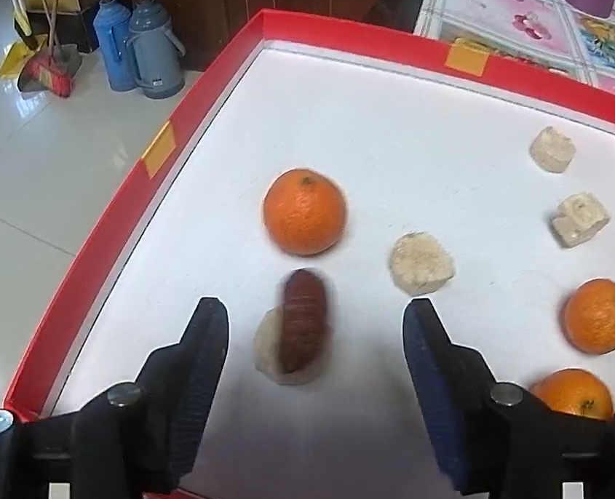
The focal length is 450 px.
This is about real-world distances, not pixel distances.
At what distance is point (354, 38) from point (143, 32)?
4.375 ft

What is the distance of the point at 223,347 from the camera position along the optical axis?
11.7 centimetres

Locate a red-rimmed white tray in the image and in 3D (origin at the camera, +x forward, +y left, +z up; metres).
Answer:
[466, 148], at (0.227, -0.086, 0.053)

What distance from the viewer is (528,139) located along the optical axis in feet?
0.776

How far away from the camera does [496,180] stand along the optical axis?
0.705 feet

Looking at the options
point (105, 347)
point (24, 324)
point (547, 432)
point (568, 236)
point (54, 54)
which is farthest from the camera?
point (54, 54)

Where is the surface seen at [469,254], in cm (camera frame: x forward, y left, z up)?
(18.8, -7.1, -0.4)

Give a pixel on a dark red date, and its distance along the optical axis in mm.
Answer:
(304,329), 125 mm

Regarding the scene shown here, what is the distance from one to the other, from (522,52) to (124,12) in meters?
1.459

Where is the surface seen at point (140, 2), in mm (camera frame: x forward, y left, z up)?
(1264, 569, 809)

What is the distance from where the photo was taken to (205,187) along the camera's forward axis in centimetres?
20.3

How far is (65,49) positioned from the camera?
1.611 m

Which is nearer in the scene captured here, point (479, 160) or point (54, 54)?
point (479, 160)

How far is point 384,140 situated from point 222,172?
0.085 meters

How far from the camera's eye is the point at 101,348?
156 millimetres

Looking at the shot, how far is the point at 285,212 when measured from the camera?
163mm

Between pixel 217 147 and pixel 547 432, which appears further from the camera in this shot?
pixel 217 147

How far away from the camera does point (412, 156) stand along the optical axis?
22.1 cm

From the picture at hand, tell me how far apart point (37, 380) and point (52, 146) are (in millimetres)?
1553

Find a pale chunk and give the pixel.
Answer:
(274, 358)
